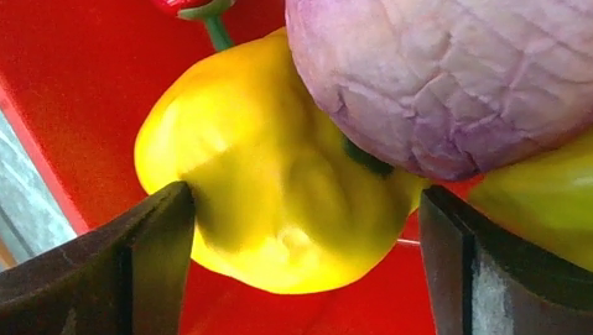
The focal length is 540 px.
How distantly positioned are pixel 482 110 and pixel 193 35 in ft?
0.438

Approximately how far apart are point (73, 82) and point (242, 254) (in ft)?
0.295

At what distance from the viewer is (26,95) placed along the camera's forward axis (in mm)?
171

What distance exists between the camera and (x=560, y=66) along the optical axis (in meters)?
0.078

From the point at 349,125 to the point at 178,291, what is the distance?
61 millimetres

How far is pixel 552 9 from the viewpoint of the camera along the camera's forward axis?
7.4 centimetres

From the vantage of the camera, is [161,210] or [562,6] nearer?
[562,6]

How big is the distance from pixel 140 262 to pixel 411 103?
0.196 ft

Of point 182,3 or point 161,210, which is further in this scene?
point 182,3

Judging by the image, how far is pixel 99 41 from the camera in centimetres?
18.2

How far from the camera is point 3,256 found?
1.704 ft

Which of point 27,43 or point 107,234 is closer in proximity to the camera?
point 107,234

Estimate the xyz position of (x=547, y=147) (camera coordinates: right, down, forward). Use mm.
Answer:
(44, -3, 91)

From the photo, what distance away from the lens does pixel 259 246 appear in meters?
0.130

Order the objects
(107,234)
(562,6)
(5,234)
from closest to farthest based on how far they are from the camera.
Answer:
(562,6) < (107,234) < (5,234)

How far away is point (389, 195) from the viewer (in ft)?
0.446

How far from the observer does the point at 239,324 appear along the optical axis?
0.199 m

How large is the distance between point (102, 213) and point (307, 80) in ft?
0.344

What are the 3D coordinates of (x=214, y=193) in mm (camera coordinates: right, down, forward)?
(-19, 6, 132)

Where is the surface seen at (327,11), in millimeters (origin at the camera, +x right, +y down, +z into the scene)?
(6, -28, 94)

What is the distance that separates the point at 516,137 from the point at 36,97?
0.147 m

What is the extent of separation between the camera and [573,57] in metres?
0.077

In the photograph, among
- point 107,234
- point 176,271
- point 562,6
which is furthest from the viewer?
point 176,271
